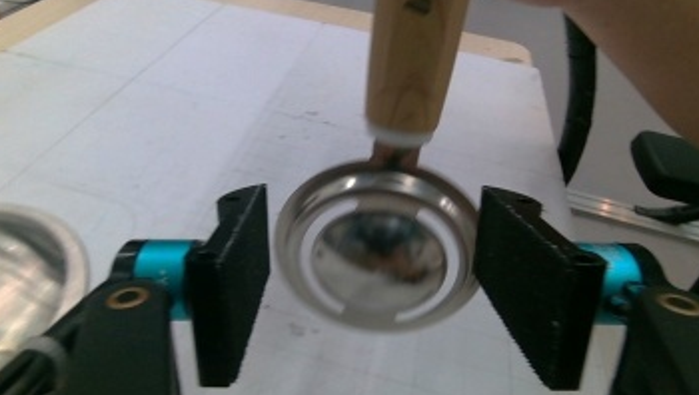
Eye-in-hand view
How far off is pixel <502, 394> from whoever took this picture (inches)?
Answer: 9in
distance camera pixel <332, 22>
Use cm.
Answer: 53cm
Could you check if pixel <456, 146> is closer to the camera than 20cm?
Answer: no
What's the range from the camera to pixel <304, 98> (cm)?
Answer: 39cm
